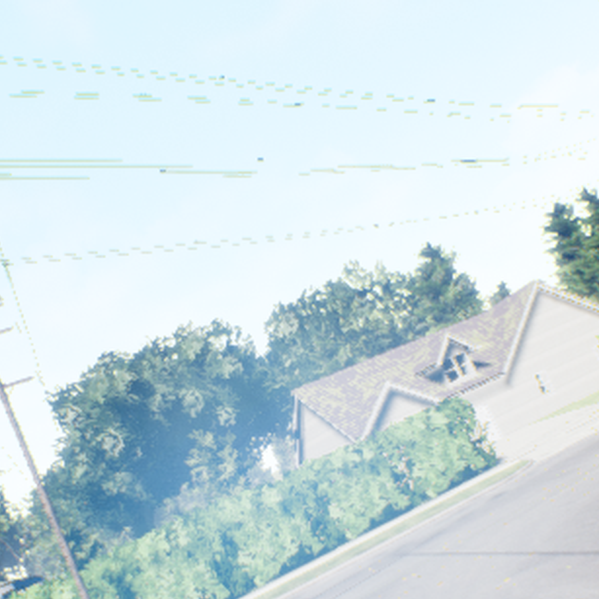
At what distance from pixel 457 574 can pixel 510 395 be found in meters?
27.7

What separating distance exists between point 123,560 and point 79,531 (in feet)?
132

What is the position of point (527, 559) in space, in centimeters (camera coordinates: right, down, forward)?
(398, 457, 1046)

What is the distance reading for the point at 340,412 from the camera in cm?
3566

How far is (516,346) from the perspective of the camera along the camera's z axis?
3891cm

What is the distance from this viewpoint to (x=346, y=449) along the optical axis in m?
23.6

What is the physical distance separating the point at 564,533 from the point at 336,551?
34.7 ft

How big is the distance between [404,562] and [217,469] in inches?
1171

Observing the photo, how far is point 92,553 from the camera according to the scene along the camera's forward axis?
5313 cm

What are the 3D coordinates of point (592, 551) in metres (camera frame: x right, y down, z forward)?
(4.58, 3.99, 9.48)

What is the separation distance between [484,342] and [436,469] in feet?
64.7

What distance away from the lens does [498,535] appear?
513 inches

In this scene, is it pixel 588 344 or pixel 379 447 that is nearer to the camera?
pixel 379 447

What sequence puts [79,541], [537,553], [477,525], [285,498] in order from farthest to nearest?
[79,541] → [285,498] → [477,525] → [537,553]

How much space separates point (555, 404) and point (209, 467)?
2312cm

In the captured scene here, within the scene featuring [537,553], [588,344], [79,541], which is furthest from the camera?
[79,541]

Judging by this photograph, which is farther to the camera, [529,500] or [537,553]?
[529,500]

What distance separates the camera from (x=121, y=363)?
6913 centimetres

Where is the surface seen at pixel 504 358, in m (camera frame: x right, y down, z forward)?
(12.12, 3.84, 37.93)

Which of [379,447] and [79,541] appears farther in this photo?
[79,541]

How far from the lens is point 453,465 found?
23117mm

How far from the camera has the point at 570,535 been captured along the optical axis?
10.8 m

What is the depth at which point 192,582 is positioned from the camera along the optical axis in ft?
61.8
